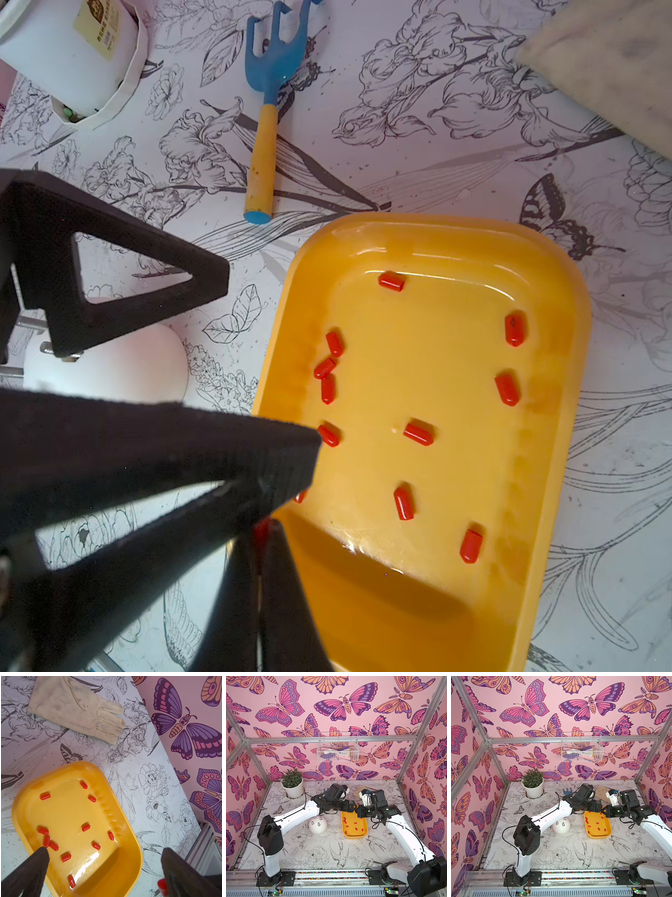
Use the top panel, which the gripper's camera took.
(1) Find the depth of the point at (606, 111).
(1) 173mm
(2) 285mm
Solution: (2) 285mm
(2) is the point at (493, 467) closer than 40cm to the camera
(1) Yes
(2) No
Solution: (1) Yes
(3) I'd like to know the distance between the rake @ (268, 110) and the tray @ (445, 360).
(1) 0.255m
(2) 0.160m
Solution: (1) 0.255m
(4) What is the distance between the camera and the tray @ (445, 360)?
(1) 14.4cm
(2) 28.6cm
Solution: (2) 28.6cm
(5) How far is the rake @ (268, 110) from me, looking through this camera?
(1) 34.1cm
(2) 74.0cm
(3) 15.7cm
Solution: (1) 34.1cm
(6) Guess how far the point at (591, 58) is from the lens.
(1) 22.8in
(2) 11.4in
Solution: (2) 11.4in
